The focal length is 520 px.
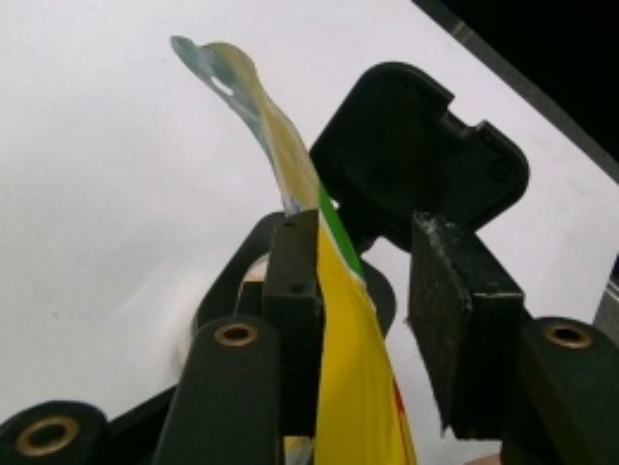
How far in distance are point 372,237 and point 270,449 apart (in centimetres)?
18.4

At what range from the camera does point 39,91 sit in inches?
11.67

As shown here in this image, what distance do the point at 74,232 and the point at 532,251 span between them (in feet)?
1.018

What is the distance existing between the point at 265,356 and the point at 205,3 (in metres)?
0.350

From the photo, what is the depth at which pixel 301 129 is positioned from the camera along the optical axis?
1.156ft

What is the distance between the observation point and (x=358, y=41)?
404mm

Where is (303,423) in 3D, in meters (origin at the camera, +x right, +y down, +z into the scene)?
(-0.001, 0.030, 0.080)

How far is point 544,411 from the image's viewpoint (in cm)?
6.5

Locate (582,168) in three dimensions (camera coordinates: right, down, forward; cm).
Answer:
(23.3, -5.5, 43.8)

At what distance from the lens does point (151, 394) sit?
0.256 meters

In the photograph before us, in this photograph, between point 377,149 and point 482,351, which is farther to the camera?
point 377,149

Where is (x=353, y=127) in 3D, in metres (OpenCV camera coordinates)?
(0.017, -0.040, 0.199)

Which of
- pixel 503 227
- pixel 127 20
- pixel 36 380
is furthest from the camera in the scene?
pixel 503 227

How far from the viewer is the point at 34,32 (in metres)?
0.310

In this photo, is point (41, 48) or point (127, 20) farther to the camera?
point (127, 20)

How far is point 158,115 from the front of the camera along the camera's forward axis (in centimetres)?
31.8

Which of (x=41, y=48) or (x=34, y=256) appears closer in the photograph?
(x=34, y=256)

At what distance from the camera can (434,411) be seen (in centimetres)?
30.9

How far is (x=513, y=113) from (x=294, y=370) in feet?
1.353

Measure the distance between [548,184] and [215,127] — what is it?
26.9 centimetres

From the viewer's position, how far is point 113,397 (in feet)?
0.819

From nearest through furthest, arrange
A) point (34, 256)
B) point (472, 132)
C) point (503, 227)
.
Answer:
point (472, 132), point (34, 256), point (503, 227)

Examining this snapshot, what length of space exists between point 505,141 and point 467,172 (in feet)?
0.060
